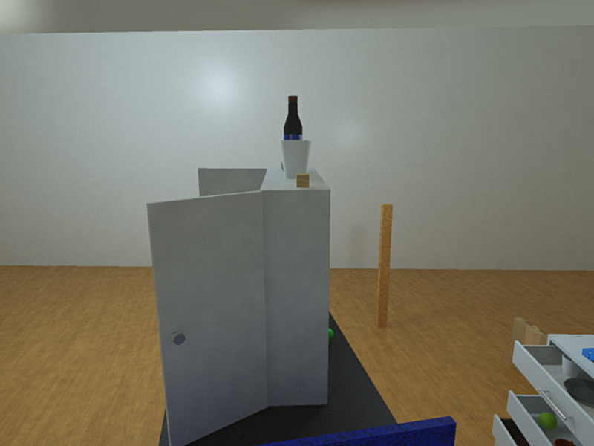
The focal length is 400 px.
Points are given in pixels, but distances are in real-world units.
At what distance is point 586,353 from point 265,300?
144.2cm

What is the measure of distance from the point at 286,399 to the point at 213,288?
0.380m

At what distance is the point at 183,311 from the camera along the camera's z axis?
2.727 feet

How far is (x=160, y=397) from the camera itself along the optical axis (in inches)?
93.91

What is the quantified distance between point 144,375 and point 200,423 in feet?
6.355

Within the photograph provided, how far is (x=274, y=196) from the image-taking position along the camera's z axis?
0.897 metres

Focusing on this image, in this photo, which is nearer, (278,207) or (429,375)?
(278,207)

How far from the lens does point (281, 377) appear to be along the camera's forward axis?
3.295ft

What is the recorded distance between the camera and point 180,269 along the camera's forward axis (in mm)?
809

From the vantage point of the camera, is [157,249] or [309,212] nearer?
[157,249]

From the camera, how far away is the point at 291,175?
1.085 metres

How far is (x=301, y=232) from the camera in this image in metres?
0.919

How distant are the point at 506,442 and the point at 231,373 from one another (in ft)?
4.876

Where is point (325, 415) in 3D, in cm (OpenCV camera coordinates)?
(7.1, 47.4, 98.9)

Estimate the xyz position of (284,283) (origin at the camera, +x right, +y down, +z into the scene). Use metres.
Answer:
(-0.029, 0.143, 0.946)

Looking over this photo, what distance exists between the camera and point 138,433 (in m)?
2.102

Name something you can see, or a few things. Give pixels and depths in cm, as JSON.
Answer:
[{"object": "cup", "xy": [295, 157], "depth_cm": 106.5}, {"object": "cube", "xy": [302, 180], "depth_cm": 93.0}]

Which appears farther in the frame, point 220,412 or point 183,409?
point 220,412
